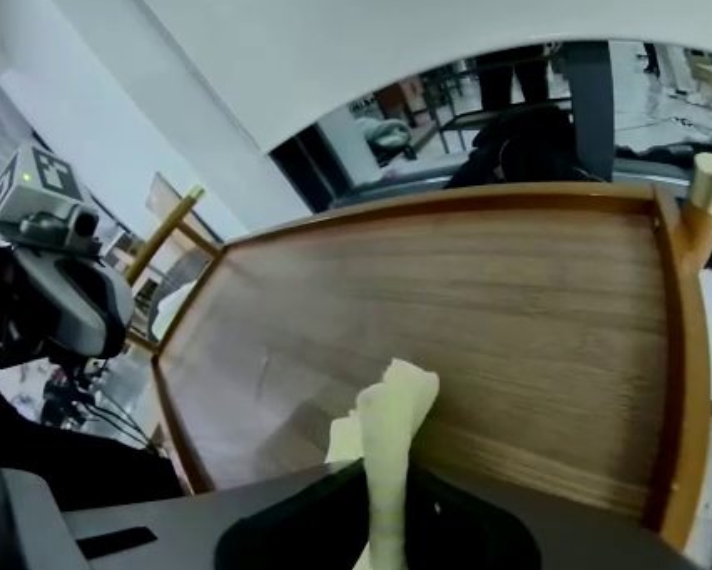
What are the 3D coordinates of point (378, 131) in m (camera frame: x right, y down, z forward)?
(0.109, -0.871, 1.373)

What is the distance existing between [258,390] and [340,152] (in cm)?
110.9

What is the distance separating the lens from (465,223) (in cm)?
17.4

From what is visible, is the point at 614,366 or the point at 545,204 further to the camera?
the point at 545,204

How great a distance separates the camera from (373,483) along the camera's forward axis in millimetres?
75

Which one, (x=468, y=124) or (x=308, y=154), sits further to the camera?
(x=468, y=124)

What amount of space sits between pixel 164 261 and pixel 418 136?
279.3 cm

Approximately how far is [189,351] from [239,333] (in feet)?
0.455

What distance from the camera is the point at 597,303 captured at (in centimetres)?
8.8

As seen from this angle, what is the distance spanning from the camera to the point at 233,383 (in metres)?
0.217

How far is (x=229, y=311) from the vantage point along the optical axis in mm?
323

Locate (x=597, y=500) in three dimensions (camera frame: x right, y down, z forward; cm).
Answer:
(8.2, 6.9, 4.2)

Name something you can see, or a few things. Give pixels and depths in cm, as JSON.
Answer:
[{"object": "cloth", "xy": [385, 467], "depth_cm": 7.7}]

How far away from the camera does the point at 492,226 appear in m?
0.158

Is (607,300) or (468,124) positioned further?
(468,124)

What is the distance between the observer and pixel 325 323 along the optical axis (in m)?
0.192

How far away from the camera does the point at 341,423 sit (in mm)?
123

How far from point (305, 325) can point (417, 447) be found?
13.6cm
